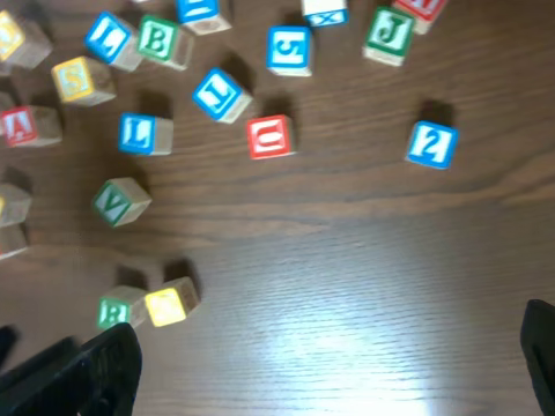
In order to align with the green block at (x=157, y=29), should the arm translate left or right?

Left.

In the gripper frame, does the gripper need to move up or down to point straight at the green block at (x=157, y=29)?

Up.

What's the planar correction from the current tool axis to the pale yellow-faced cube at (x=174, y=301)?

Left 12.4cm and down 13.6cm.

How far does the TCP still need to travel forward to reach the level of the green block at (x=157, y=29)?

24.8cm.

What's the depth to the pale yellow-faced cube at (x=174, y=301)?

32.0cm.

